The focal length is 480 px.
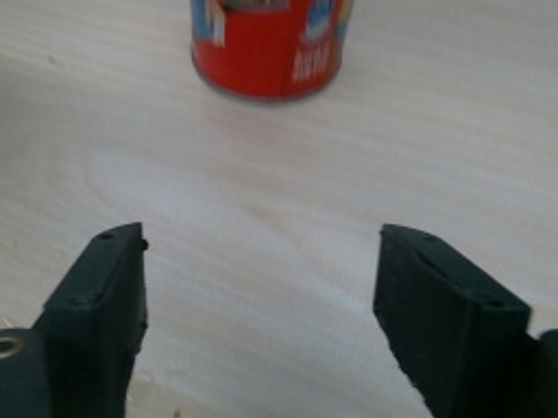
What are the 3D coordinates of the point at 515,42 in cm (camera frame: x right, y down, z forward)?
(11.0, -7.8, 24.0)

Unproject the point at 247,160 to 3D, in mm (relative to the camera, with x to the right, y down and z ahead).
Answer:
(-13, -19, 187)

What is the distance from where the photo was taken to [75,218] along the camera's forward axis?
6.48 inches

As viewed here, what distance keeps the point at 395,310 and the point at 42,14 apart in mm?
225

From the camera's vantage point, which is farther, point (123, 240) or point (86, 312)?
point (123, 240)

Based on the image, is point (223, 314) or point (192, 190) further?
point (192, 190)

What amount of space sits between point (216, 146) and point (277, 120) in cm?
2.9

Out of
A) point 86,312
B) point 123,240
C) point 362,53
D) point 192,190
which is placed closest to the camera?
point 86,312

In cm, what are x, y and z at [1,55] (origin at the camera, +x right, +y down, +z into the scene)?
(-12.9, -7.2, 20.8)

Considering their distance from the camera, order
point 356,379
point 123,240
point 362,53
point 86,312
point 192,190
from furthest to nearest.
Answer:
1. point 362,53
2. point 192,190
3. point 356,379
4. point 123,240
5. point 86,312

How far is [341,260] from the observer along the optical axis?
16.7 cm

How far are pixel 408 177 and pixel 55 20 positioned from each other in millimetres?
182

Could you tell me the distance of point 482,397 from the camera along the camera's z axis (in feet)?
0.244

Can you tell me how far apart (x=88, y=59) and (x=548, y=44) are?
0.215 metres

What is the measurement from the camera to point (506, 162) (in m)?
0.199

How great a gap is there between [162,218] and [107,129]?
1.98 inches

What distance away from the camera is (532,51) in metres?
0.238

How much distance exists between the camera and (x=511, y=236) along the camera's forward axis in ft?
0.589

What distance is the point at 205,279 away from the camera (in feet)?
0.516

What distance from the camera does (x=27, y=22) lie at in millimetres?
222

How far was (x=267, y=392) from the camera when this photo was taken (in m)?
0.140

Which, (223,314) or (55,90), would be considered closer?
(223,314)

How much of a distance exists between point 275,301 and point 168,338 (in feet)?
0.120
